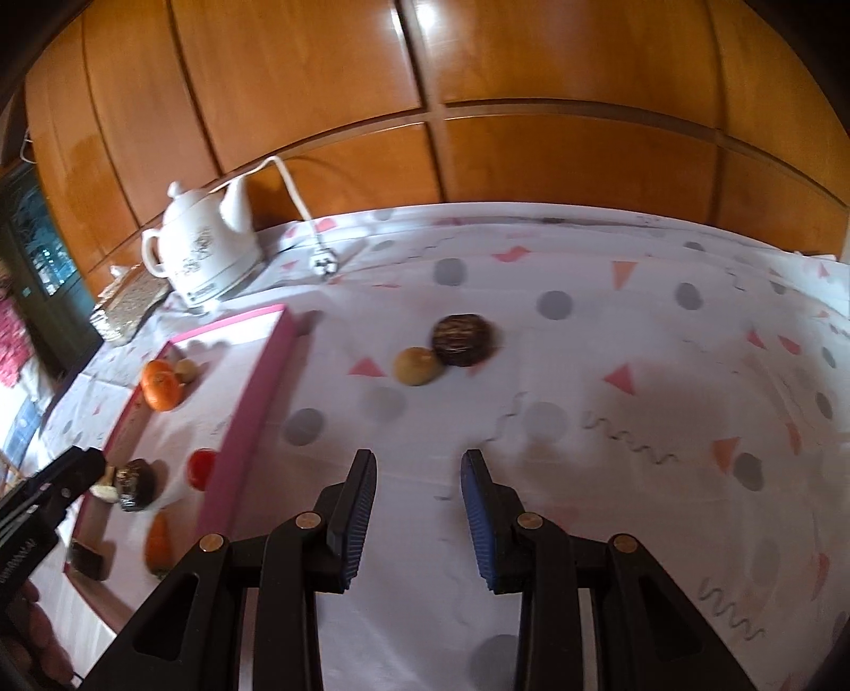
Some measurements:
Input: If arms enter from the left and right edges of the photo and the nearer arm always does the grasp, should the right arm take the pink-rimmed tray at (240, 353)?
(1) yes
(2) no
Output: (2)
Input: With x set to the small yellow fruit at (417, 365)'s center column, would img[:, x:] contain the red tomato at (202, 459)'s center?
(1) no
(2) yes
Output: (1)
Input: Suppose the robot is aiming for the red tomato at (202, 459) but is positioned above the small yellow fruit at (417, 365) by mistake. To fix this, should it move right or left?
(1) right
(2) left
Output: (2)
